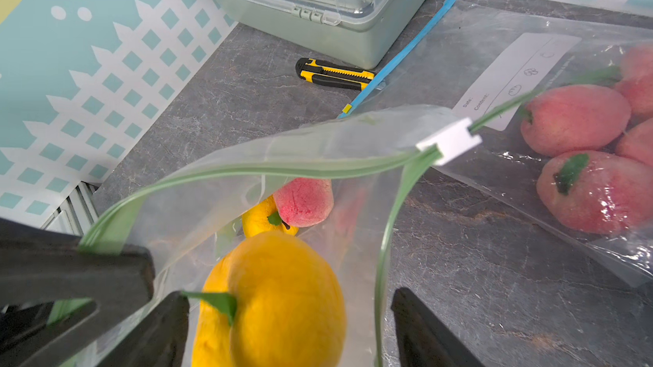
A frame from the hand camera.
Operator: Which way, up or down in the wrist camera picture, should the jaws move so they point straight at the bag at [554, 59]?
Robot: Up
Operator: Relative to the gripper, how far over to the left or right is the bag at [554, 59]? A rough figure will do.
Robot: 274 mm to the right
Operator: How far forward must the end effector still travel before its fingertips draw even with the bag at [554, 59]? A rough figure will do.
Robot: About 227 mm
